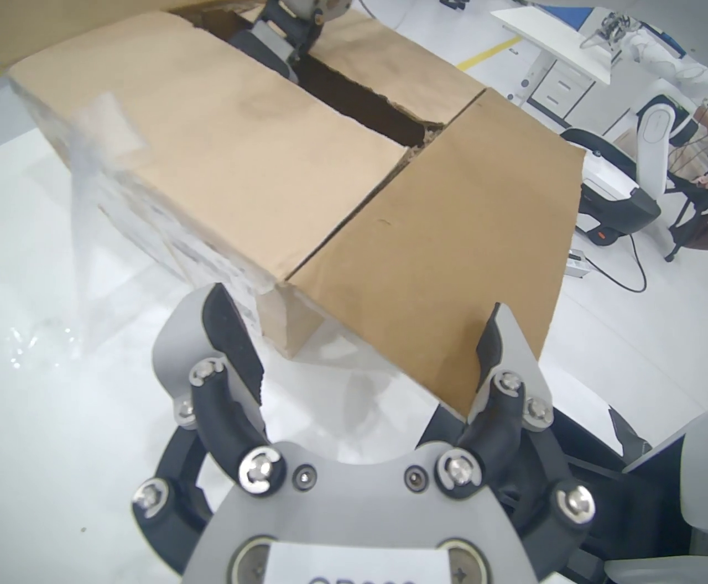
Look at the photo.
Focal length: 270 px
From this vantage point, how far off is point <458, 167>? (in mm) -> roughly 183 millimetres
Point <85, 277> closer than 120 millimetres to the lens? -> nope
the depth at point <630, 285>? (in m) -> roughly 1.464 metres
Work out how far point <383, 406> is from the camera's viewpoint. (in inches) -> roughly 9.9 inches
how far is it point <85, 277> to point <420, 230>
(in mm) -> roughly 312 millimetres
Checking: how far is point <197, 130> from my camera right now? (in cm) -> roughly 14.8 centimetres
